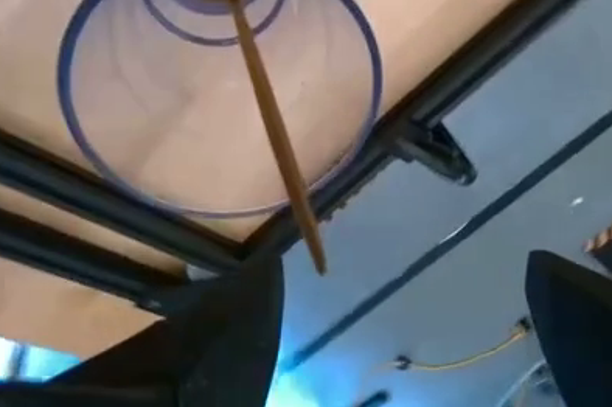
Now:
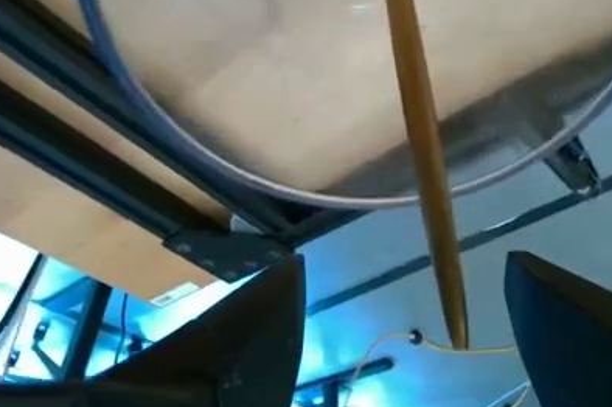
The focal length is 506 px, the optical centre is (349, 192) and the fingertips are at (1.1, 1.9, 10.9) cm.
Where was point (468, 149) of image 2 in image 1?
[364, 171]
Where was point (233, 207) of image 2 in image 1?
[187, 258]
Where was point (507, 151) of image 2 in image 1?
[393, 165]
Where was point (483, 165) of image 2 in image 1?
[379, 180]
